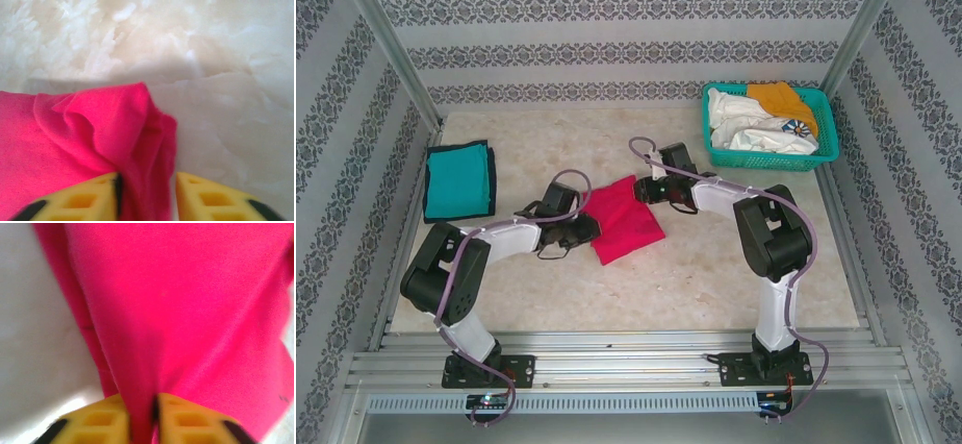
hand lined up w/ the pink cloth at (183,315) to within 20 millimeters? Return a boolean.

false

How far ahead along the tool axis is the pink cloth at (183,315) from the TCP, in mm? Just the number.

53

